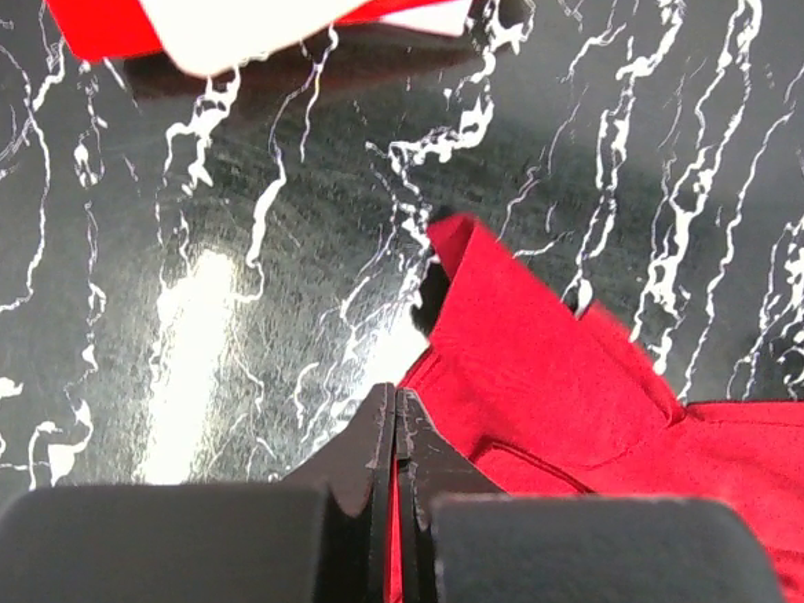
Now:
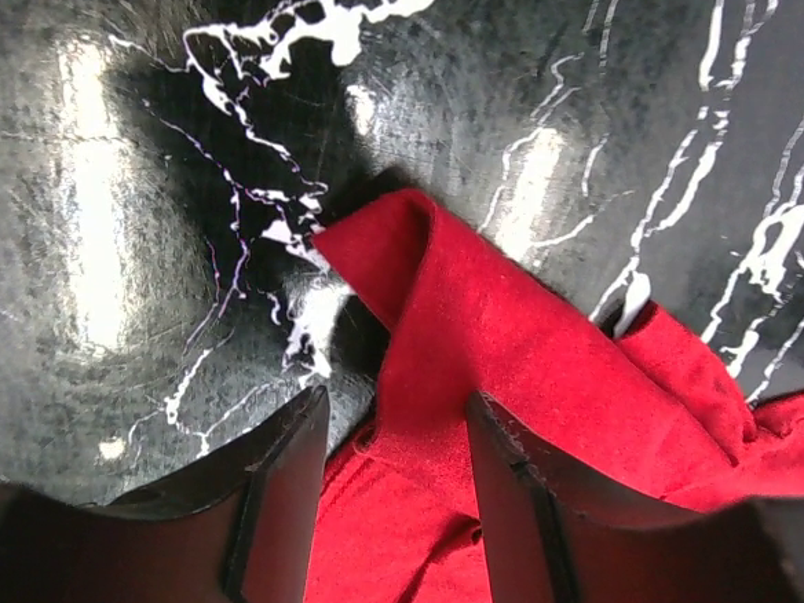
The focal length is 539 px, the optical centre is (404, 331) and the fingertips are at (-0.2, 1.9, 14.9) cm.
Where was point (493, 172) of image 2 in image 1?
[503, 213]
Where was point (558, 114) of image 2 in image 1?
[531, 191]
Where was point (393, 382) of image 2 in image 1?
[451, 304]
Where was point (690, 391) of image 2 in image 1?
[630, 364]
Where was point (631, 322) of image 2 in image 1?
[584, 311]
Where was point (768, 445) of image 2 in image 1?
[696, 425]
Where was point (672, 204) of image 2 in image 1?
[595, 243]
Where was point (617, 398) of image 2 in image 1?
[577, 347]
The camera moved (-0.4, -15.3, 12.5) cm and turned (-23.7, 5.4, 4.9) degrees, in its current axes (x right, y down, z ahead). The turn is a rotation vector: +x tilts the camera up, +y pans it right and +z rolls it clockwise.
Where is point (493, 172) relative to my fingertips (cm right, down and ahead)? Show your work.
In image 1: (503, 213)
Lens distortion: small
Corrected for the turn = (503, 213) rotated by (23.7, -5.4, -4.9) degrees = (442, -66)
Shift in y = -66 − 172 = -238 px
Pixels from centre = -66 − 331 = -397 px
Depth = (focal length × move down − pixels from centre × move ahead) / shift = (539 × (-15.3) − (-397) × 12.5) / (-238) = (-8246.7 − (-4962.5)) / (-238) = -3284.2 / (-238) = 13.8 cm
Right of the camera = (x − centre x) × depth / focal length = (493 − 404) × 13.8 / 539 = 2.3 cm
Down from the camera = (y − centre y) × depth / focal length = (172 − 331) × 13.8 / 539 = -4.1 cm
From the fingertips = (right, down, depth) − fingertips = (2.3, -4.1, 13.8) − (-0.2, 1.9, 14.9) = (2.5, -6.0, -1.1) cm
Between the fingers? no
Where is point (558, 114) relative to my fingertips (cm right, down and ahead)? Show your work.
In image 1: (531, 191)
Lens distortion: small
Corrected for the turn = (531, 191) rotated by (23.7, -5.4, -4.9) degrees = (475, -99)
Shift in y = -99 − 114 = -213 px
Pixels from centre = -99 − 331 = -430 px
Depth = (focal length × move down − pixels from centre × move ahead) / shift = (539 × (-15.3) − (-430) × 12.5) / (-213) = (-8246.7 − (-5375)) / (-213) = -2871.7 / (-213) = 13.5 cm
Right of the camera = (x − centre x) × depth / focal length = (558 − 404) × 13.5 / 539 = 3.9 cm
Down from the camera = (y − centre y) × depth / focal length = (114 − 331) × 13.5 / 539 = -5.4 cm
From the fingertips = (right, down, depth) − fingertips = (3.9, -5.4, 13.5) − (-0.2, 1.9, 14.9) = (4.1, -7.3, -1.4) cm
Between the fingers? no
